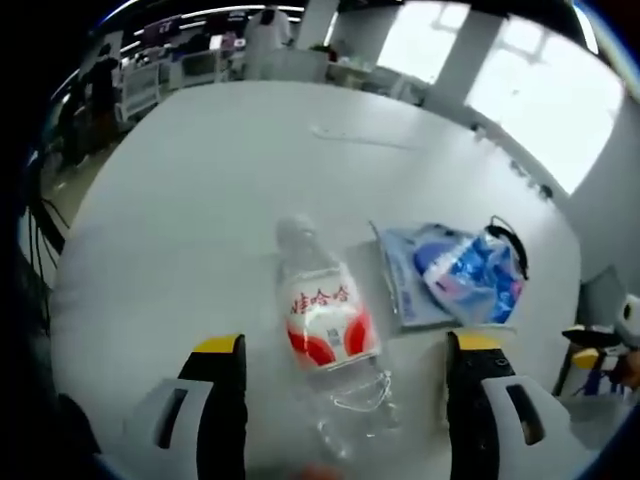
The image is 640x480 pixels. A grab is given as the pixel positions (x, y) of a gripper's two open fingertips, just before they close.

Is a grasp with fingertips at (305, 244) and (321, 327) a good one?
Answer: No

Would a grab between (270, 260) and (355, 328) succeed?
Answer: No

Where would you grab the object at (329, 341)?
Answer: [[263, 295], [374, 323]]

